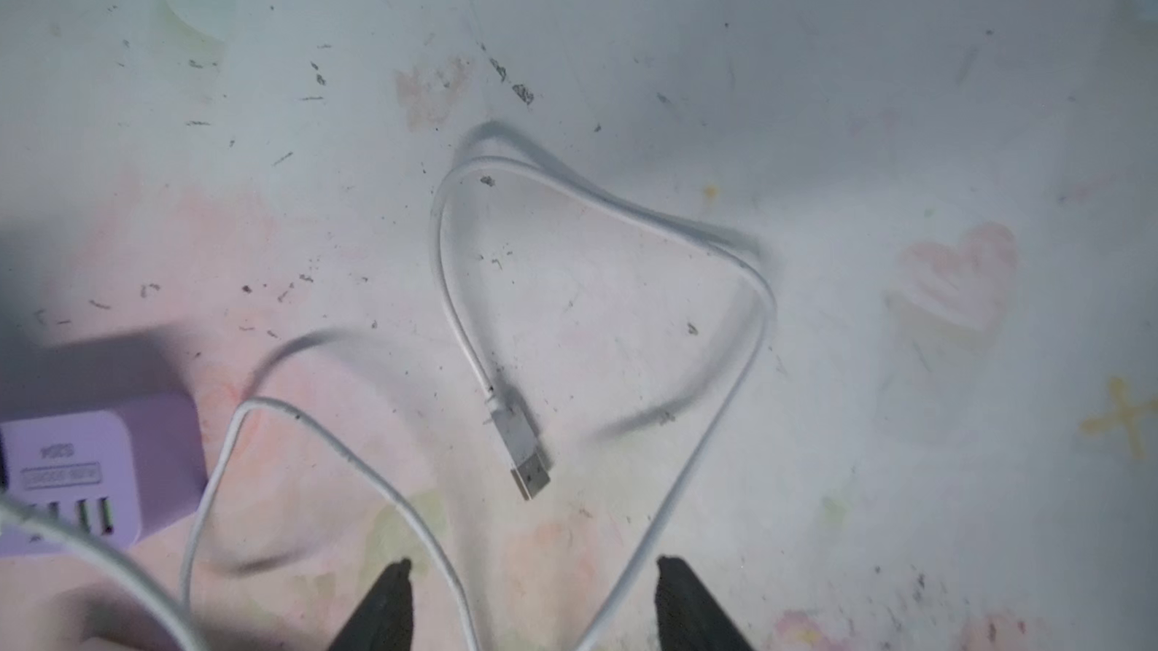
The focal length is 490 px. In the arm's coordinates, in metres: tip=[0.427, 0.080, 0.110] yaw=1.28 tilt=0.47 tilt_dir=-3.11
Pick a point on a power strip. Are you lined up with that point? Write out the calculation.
Power strip: at (109, 468)
Going straight down, the gripper lands at: (564, 438)
Gap right in the picture ≈ -0.165 m
Gap up in the picture ≈ -0.010 m
Picture right, in the arm's axes = (cos(yaw), sin(yaw)) = (cos(1.28), sin(1.28)) = (0.287, 0.958)
Picture up, in the arm's axes = (-sin(yaw), cos(yaw)) = (-0.958, 0.287)
Move = gap right × picture right + gap up × picture up = -0.165 × (0.287, 0.958) + (-0.010) × (-0.958, 0.287) = (-0.038, -0.161) m
Target = tip + move = (0.427, 0.080) + (-0.038, -0.161) = (0.389, -0.081) m
Distance to move = √((-0.038)² + (-0.161)²) = 0.165 m
Lined up (within 0.02 m)? 0.165 ≥ 0.02, so no
